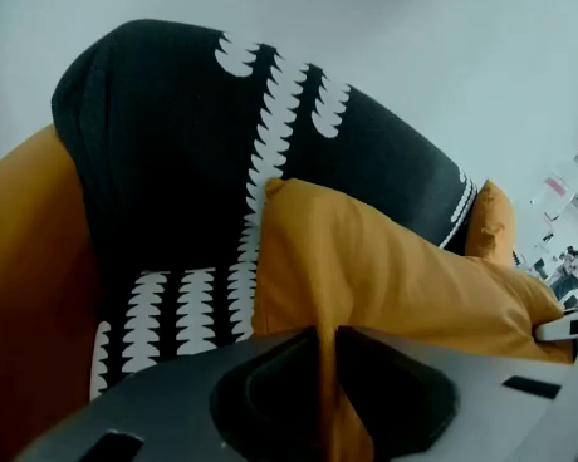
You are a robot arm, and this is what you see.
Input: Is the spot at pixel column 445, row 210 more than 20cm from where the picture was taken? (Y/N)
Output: Y
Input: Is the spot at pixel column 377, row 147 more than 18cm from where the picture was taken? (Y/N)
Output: Y
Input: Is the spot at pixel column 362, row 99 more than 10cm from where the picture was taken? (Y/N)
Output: Y
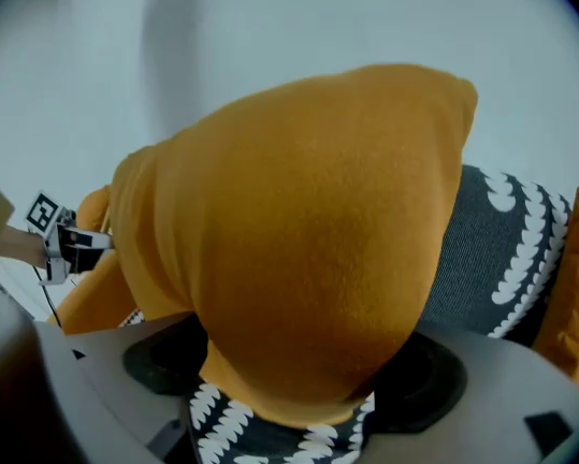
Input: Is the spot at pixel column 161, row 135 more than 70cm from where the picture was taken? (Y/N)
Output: N
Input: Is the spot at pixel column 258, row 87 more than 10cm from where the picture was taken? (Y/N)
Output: Y
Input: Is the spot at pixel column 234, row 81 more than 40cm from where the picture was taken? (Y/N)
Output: N
